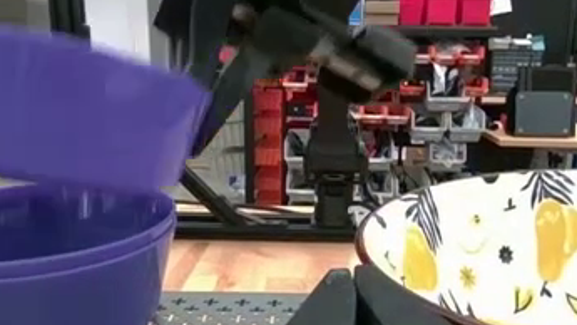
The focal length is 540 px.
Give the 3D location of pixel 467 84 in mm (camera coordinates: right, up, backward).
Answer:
(779, 335, -2350)

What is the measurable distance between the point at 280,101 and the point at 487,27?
102.3cm

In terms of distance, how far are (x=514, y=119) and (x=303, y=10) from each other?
7.501ft

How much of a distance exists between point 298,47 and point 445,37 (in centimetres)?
217.7

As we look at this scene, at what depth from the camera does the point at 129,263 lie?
0.696 ft

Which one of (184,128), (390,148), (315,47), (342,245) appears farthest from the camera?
(390,148)

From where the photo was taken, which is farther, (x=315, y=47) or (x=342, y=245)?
(x=342, y=245)

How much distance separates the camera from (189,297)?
26.8 centimetres

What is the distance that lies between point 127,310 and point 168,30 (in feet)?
0.441

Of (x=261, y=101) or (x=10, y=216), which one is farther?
(x=261, y=101)

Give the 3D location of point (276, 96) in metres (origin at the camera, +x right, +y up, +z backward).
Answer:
(-0.057, 0.328, -2.739)

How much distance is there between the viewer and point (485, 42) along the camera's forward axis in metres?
2.305

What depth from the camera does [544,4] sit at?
4.427 m

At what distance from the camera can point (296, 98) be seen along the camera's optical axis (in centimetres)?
270.4

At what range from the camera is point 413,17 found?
2.288 m

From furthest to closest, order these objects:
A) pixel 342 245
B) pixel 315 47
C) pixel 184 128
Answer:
pixel 342 245, pixel 315 47, pixel 184 128

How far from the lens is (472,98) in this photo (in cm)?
232.8

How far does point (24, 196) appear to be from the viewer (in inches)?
10.49

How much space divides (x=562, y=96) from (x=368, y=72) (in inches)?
90.04

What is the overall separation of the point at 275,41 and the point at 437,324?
0.646ft

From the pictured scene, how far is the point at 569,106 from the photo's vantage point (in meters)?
2.265

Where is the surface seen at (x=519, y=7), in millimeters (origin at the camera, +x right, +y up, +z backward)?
(1902, 1268, -4468)
